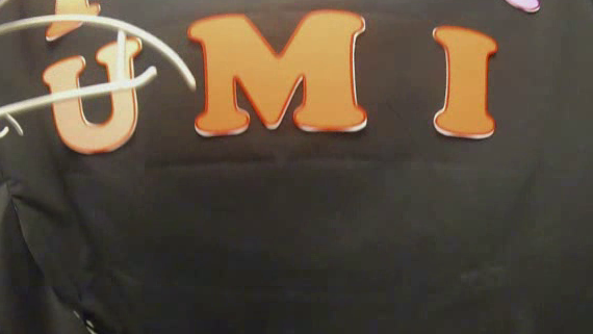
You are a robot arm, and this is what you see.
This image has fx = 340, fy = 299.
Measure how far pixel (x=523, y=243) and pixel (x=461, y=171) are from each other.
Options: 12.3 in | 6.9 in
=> 12.3 in
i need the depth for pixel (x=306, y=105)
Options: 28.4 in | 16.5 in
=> 28.4 in
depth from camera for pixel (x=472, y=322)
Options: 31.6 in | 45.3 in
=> 31.6 in
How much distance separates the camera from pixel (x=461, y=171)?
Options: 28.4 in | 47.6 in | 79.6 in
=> 28.4 in
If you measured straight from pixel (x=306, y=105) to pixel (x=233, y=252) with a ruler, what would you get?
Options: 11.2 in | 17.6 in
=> 17.6 in
